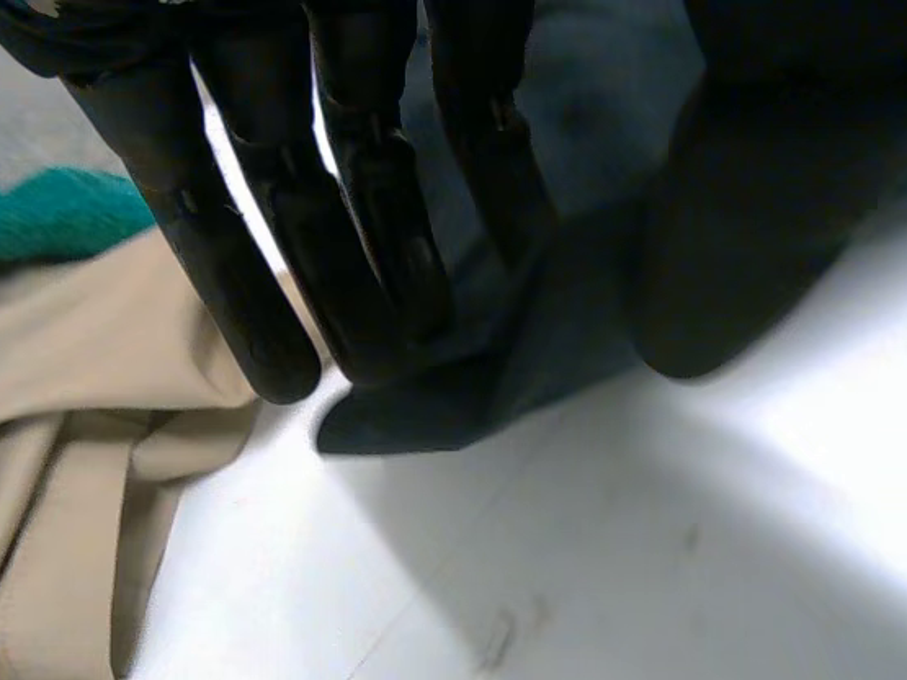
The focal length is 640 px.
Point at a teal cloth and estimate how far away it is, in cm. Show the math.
Pixel: (64, 213)
Edges: (42, 171), (45, 262)
Size in pixels = √((45 - 42)² + (262 - 171)²) = 91 px
Physical size ≈ 3.9 cm
Depth = focal length · physical size / size in pixels = 640 · 3.9 / 91 = 27.4 cm
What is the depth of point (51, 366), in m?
0.239
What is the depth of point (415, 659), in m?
0.202
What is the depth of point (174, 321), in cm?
24.2
